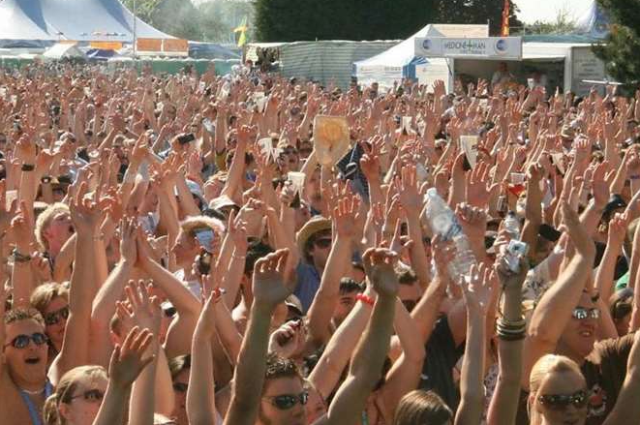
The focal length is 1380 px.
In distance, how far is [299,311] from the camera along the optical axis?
19.1 feet

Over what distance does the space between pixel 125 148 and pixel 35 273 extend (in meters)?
6.25

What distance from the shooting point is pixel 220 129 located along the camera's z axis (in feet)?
46.4

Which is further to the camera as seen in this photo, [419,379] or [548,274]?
[548,274]

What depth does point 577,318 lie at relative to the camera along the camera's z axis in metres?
5.94

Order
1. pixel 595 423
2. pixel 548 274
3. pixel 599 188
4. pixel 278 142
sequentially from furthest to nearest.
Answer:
pixel 278 142
pixel 599 188
pixel 548 274
pixel 595 423

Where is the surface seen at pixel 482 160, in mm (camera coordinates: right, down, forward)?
(1059, -345, 9165)

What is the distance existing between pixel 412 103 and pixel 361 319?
15361 millimetres

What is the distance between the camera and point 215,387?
16.7 ft

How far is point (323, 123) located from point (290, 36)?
42569mm

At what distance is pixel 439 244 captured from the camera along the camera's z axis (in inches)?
228

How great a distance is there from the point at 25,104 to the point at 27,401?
14629 mm

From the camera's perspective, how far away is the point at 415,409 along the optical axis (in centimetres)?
414

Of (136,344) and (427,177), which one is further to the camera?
(427,177)

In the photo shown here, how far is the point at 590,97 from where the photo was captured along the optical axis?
20.8 metres

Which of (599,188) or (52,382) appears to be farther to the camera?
(599,188)

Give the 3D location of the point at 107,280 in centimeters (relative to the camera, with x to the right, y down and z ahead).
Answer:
(-85, 27, 549)

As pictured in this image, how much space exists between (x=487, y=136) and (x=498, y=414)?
990 cm

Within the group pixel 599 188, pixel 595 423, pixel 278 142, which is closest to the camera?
pixel 595 423

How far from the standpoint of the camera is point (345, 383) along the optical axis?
170 inches

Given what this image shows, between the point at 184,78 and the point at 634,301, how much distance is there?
2366 cm

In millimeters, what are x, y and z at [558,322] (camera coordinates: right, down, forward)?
(936, 435, 5577)

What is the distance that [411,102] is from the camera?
20.5 m
